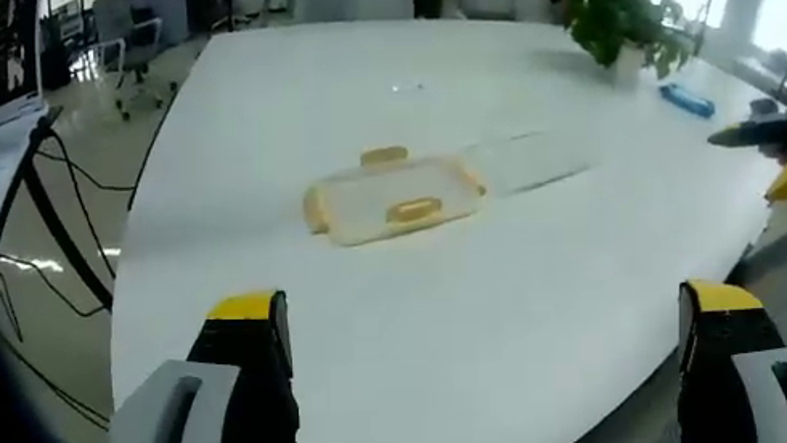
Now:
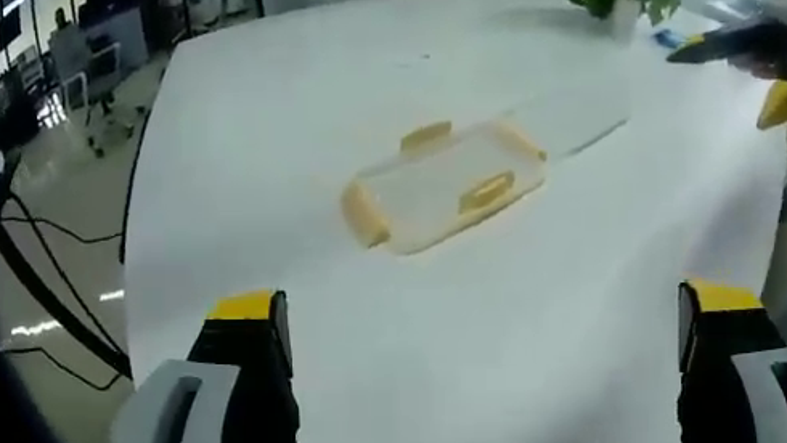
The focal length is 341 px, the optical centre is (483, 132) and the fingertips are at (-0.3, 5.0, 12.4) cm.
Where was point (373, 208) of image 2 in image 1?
[321, 206]
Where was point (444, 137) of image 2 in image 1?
[401, 160]
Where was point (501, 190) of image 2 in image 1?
[427, 211]
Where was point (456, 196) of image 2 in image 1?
[385, 208]
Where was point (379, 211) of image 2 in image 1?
[324, 209]
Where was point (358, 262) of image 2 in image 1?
[301, 243]
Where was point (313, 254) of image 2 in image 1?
[271, 231]
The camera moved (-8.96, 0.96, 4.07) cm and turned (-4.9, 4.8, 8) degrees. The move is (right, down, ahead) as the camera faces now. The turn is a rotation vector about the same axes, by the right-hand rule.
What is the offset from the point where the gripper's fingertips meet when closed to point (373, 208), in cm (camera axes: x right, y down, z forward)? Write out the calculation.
In image 1: (321, 206)
Lens distortion: too large to triangulate
Estimated depth ~ 27.4 cm
Right of the camera ~ -9.4 cm
Down from the camera ~ 6.5 cm
Offset = (right, down, depth) - fingertips = (-9.4, 6.5, 27.4) - (-0.3, 5.0, 12.4) = (-9.1, 1.5, 15.0) cm
Between the fingers? no
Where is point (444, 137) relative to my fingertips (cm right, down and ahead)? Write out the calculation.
In image 1: (401, 160)
Lens distortion: small
Without the rotation = (401, 160) rotated by (4.9, -4.8, -8) degrees = (373, 145)
Parallax in x = 373 - 444 = -71 px
Pixels from centre = 373 - 483 = -110 px
Depth = (focal length * move right - pixels from centre * move ahead) / parallax = (341 * (-8.96) - (-110) * 4.07) / (-71) = (-3055.36 - (-447.7)) / (-71) = -2607.66 / (-71) = 36.7 cm
Right of the camera = (x - centre x) * depth / focal length = (444 - 483) * 36.7 / 341 = -4.2 cm
Down from the camera = (y - centre y) * depth / focal length = (137 - 132) * 36.7 / 341 = 0.5 cm
Offset = (right, down, depth) - fingertips = (-4.2, 0.5, 36.7) - (-0.3, 5.0, 12.4) = (-3.9, -4.5, 24.3) cm
Between the fingers? no
